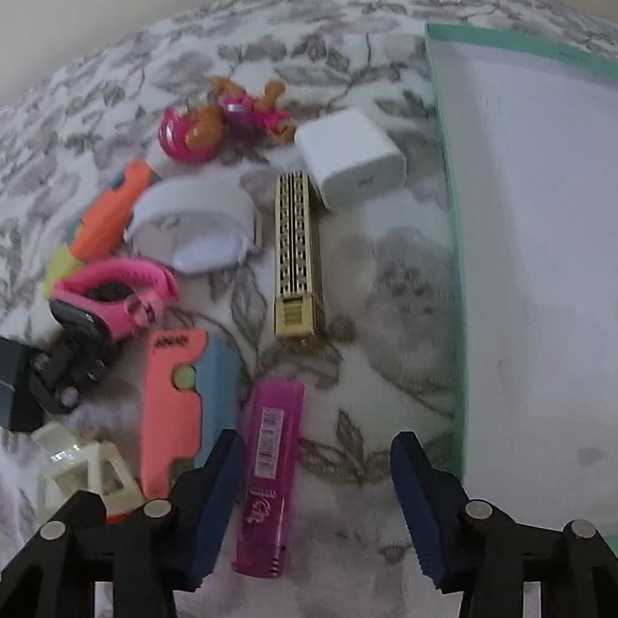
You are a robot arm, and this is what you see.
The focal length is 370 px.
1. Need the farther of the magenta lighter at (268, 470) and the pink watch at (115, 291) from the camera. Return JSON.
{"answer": "pink watch"}
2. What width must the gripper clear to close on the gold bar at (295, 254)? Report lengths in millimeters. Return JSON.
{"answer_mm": 18}
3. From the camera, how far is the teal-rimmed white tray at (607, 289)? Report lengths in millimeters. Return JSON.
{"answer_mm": 133}
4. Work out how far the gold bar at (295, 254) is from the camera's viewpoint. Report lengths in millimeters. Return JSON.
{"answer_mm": 148}
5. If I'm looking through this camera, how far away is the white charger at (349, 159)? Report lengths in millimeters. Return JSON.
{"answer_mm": 149}
